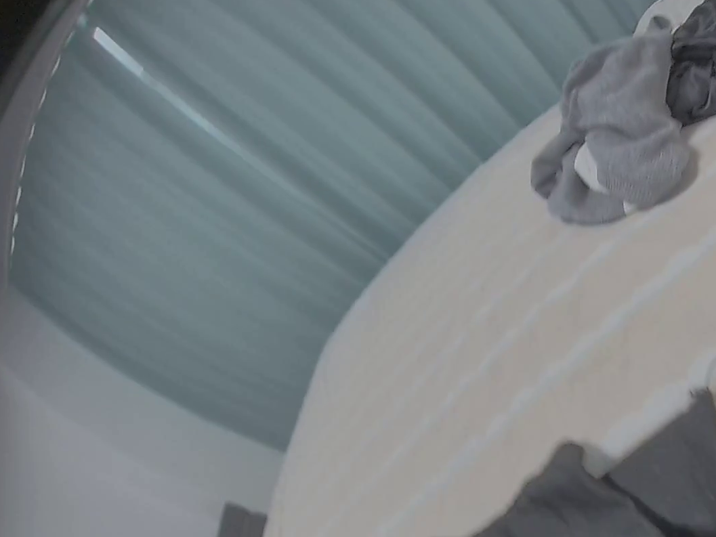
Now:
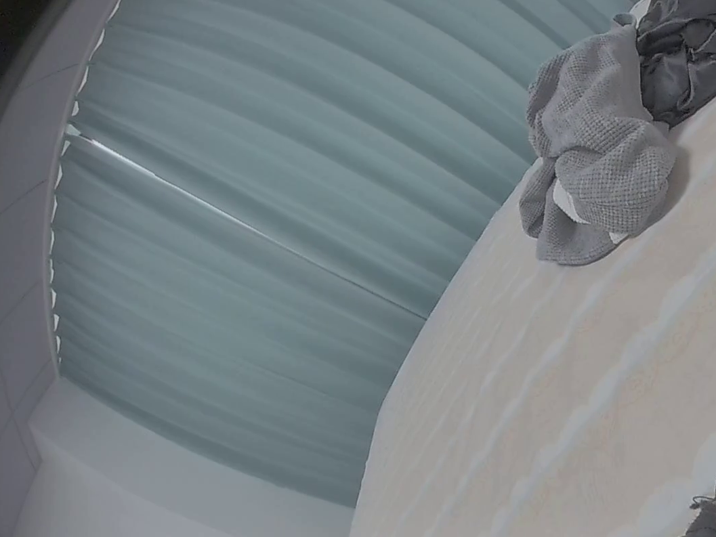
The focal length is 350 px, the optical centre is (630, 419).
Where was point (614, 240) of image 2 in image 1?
[626, 210]
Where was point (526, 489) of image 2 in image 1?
[530, 396]
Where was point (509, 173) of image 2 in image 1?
[494, 128]
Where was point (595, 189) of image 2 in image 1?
[623, 166]
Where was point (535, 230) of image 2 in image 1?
[544, 189]
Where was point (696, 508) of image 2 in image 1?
[693, 396]
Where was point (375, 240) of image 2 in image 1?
[349, 172]
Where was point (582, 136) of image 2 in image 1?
[620, 120]
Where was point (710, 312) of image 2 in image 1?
[708, 273]
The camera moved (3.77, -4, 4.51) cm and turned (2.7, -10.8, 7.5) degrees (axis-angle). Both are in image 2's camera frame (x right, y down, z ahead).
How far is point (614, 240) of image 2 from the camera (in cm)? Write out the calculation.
Same point in image 1: (626, 210)
Lens distortion: too large to triangulate
Estimated depth ≈ 23.5 cm
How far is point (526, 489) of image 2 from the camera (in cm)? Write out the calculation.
Same point in image 1: (530, 396)
Lens distortion: small
With the camera's turn undone = (530, 396) rotated by (-2.7, 10.8, -7.5) degrees = (597, 422)
Parallax in x = 597 - 526 = 71 px
Pixels from centre = 597 - 630 = -33 px
Depth = (focal length × move right - pixels from centre × move ahead) / parallax = (350 × 3.77 - (-33) × 4.51) / 71 = (1319.5 - (-148.83)) / 71 = 1468.33 / 71 = 20.7 cm
